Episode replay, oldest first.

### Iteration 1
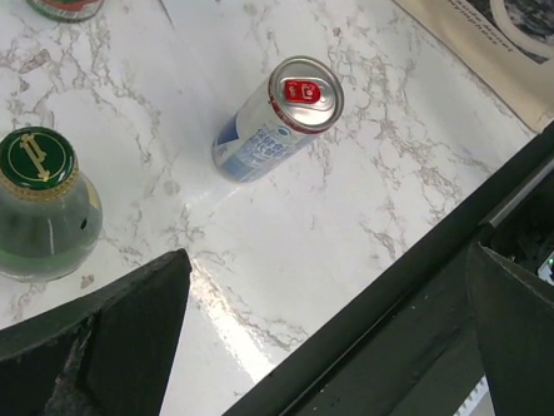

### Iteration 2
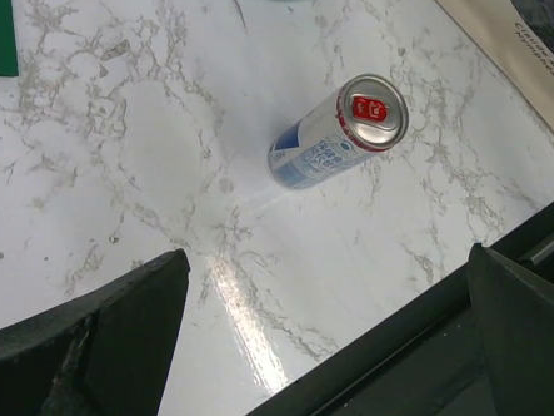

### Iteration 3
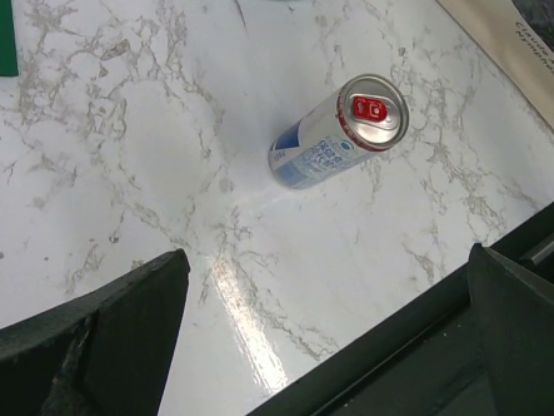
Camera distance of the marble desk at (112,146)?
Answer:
38.0 centimetres
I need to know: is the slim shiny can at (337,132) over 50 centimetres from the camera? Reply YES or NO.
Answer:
NO
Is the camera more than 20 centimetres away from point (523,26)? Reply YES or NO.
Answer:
YES
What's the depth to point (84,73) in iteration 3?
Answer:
38.2 centimetres
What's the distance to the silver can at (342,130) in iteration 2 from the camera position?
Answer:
30.8 centimetres
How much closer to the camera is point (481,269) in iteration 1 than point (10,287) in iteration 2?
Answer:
21.4 centimetres
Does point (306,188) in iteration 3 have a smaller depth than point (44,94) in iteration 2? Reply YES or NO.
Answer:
NO
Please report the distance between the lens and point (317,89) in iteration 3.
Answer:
45.6 centimetres
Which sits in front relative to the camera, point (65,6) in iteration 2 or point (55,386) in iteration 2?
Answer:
point (55,386) in iteration 2
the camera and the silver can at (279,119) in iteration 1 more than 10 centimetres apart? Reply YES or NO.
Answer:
YES
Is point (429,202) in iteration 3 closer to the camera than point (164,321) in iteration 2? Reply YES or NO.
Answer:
NO
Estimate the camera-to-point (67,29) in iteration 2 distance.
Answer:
38.3 centimetres
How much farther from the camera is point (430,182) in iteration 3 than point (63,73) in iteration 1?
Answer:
10.1 centimetres
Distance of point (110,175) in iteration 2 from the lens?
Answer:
37.7 centimetres
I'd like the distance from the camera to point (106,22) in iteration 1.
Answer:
41.0 centimetres
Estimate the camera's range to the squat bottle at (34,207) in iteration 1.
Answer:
21.1 centimetres
